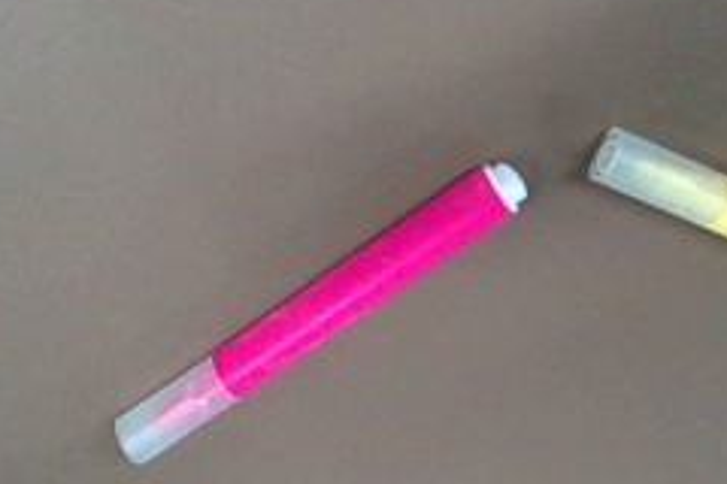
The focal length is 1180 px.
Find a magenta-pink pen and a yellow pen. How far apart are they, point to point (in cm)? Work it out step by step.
Magenta-pink pen: at (483, 198), depth ≈ 30.8 cm
Yellow pen: at (655, 176), depth ≈ 31.0 cm
Gap across the image ≈ 4.6 cm
Depth gap = 31.0 − 30.8 = 0.2 cm
Straight-line distance = √(gap across the image² + depth gap²) = √(4.6² + 0.2²) = 4.6 cm
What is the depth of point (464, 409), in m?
0.34
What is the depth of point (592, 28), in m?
0.30
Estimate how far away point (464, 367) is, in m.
0.34
